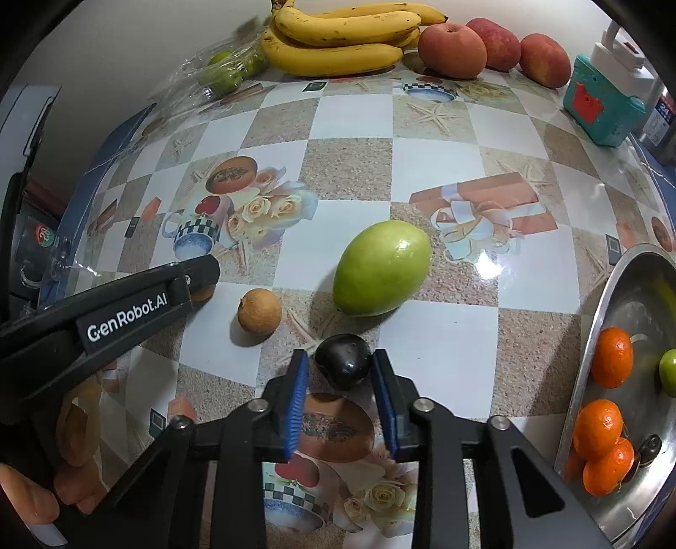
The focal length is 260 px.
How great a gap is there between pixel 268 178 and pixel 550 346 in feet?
0.739

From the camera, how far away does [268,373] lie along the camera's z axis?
142mm

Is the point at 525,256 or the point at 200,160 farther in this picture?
the point at 200,160

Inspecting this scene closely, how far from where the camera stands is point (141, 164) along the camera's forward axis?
0.799 ft

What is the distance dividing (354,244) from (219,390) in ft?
0.398

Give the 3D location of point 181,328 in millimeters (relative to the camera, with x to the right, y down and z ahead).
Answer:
(-113, 28, 163)

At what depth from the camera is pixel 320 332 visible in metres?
0.143

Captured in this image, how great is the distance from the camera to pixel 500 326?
0.123m

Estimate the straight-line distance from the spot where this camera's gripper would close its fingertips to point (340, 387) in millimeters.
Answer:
15

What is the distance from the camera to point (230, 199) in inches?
7.27

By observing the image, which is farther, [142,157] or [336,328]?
[142,157]

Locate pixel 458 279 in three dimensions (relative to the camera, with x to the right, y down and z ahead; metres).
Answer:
(0.068, -0.006, 0.134)

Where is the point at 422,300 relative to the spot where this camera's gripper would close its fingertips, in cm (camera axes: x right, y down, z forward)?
(4.6, -3.1, 0.7)

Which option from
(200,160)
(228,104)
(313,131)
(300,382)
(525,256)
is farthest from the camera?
(228,104)

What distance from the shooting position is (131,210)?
222mm

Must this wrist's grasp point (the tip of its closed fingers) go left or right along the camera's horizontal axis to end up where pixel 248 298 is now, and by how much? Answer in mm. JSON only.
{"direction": "left", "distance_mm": 48}

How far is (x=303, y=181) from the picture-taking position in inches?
6.84

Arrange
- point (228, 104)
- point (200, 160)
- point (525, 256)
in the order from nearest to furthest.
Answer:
1. point (525, 256)
2. point (200, 160)
3. point (228, 104)

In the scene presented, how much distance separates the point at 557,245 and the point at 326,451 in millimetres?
193

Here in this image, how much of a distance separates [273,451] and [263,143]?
8.82 inches

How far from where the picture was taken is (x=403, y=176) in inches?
6.23

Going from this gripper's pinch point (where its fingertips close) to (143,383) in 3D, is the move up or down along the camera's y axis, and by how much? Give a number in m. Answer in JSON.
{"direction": "down", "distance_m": 0.039}

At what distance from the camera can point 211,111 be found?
238mm

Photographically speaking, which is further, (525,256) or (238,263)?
(238,263)

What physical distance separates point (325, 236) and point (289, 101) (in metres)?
0.167

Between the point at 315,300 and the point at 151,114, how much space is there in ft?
1.684

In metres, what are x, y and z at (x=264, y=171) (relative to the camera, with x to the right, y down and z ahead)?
(-0.057, -0.094, 0.185)
